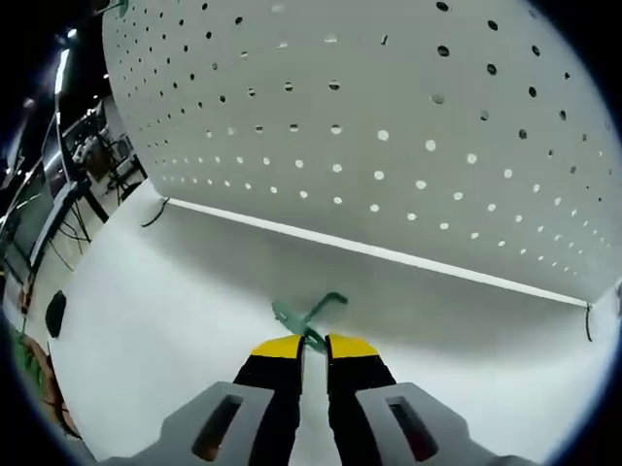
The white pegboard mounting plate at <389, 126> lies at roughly 8.7 cm from the camera.
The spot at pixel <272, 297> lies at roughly 15.0 cm from the camera.
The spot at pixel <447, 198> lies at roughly 10.2 cm from the camera.
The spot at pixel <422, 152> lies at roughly 9.0 cm from the camera.
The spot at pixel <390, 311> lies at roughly 13.4 cm from the camera.
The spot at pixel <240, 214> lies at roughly 20.1 cm from the camera.
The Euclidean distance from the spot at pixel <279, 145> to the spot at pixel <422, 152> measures 8.6 cm.
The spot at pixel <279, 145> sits 12.1 cm from the camera.
